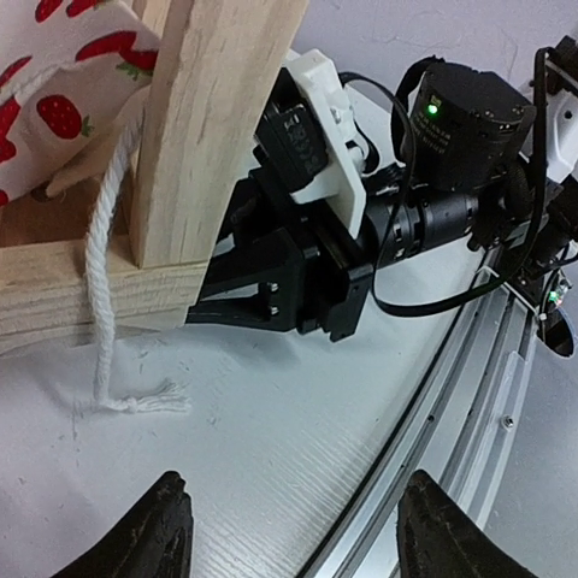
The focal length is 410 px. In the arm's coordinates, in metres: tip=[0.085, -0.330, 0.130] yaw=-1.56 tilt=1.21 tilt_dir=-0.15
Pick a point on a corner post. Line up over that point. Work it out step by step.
Corner post: pixel (208, 121)
Spot straight below the gripper: (200, 537)
Gap right in the image ≈ -0.044 m
Gap up in the image ≈ 0.060 m
Image right, in the arm's axes = (cos(yaw), sin(yaw)) = (cos(-1.56), sin(-1.56)) = (0.011, -1.000)
Image up, in the arm's axes = (-sin(yaw), cos(yaw)) = (1.000, 0.011)
Move = gap right · image right + gap up · image up = -0.044 · (0.011, -1.000) + 0.060 · (1.000, 0.011) = (0.060, 0.045) m
Target = tip + move = (0.085, -0.330) + (0.060, 0.045) = (0.145, -0.285) m
Distance to move = √(0.060² + 0.045²) = 0.075 m
Lined up to begin with (within 0.02 m)? 0.075 ≥ 0.02, so no
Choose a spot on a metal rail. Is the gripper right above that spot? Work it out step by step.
Metal rail: pixel (493, 361)
Spot straight below the gripper: (200, 537)
Gap right in the image ≈ 0.232 m
Gap up in the image ≈ 0.150 m
Image right, in the arm's axes = (cos(yaw), sin(yaw)) = (cos(-1.56), sin(-1.56)) = (0.011, -1.000)
Image up, in the arm's axes = (-sin(yaw), cos(yaw)) = (1.000, 0.011)
Move = gap right · image right + gap up · image up = 0.232 · (0.011, -1.000) + 0.150 · (1.000, 0.011) = (0.153, -0.230) m
Target = tip + move = (0.085, -0.330) + (0.153, -0.230) = (0.238, -0.560) m
Distance to move = √(0.153² + (-0.230)²) = 0.276 m
Lined up (within 0.02 m)? 0.276 ≥ 0.02, so no
